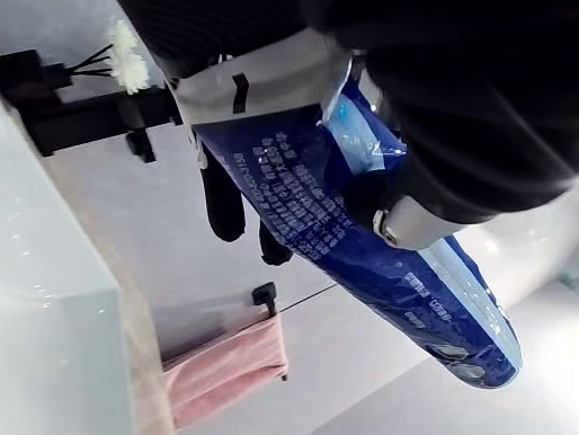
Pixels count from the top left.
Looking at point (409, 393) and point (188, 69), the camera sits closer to point (188, 69).
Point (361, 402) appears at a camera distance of 137.6 centimetres.
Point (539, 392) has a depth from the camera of 126.5 centimetres.
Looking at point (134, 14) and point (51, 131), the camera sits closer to point (134, 14).
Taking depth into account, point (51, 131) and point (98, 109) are 5.4 centimetres apart.
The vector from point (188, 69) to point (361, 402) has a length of 155.2 centimetres.
